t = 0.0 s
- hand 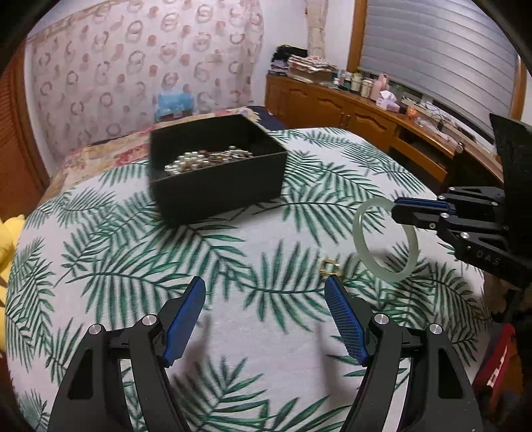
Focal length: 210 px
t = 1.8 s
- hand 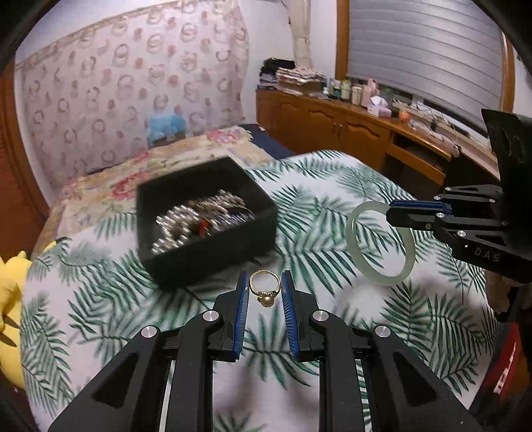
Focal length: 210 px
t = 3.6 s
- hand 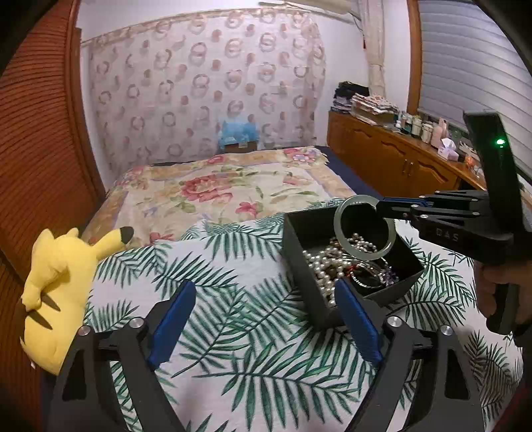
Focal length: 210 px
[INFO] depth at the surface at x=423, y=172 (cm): 102
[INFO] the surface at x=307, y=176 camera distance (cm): 108
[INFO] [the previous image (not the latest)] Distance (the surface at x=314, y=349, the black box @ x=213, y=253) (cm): 13
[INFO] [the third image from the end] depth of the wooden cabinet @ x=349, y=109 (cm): 116
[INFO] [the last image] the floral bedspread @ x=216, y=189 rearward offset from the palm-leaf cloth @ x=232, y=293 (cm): 76
